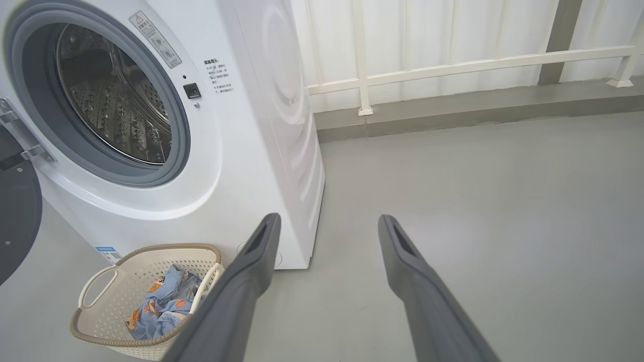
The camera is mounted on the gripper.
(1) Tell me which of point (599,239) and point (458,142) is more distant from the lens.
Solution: Point (458,142).
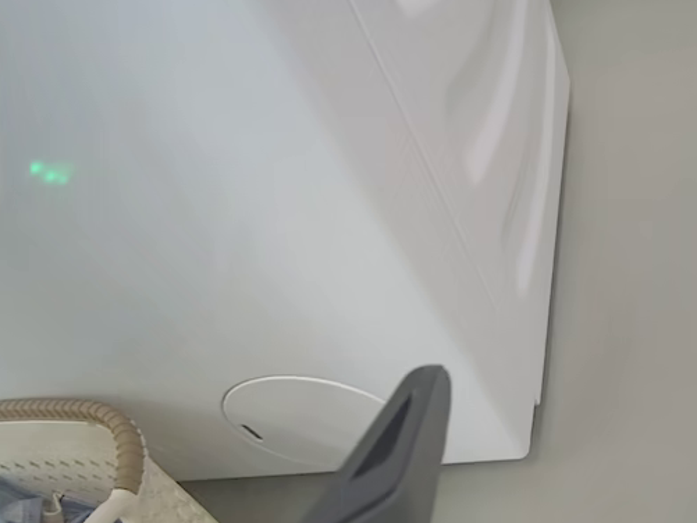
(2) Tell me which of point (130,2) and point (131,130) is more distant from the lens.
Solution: Point (131,130).
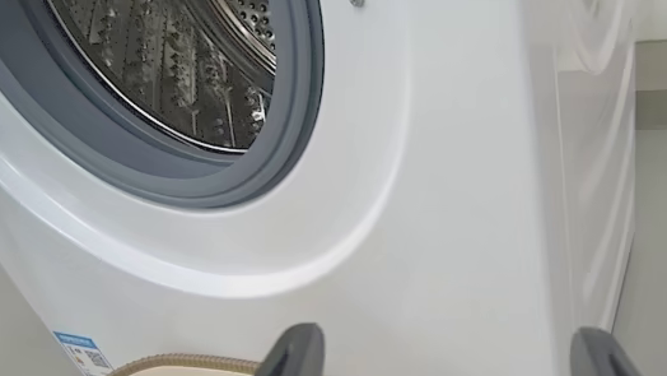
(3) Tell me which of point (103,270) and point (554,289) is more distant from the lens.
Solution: Point (103,270).
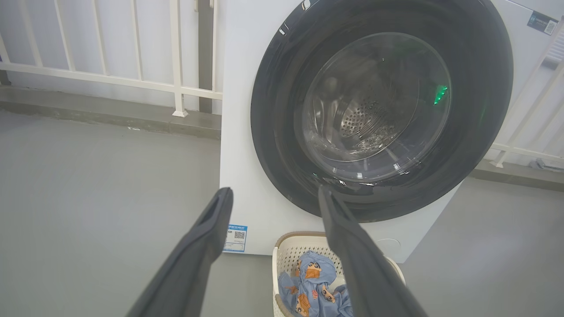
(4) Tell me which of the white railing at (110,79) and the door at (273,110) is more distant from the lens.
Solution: The white railing.
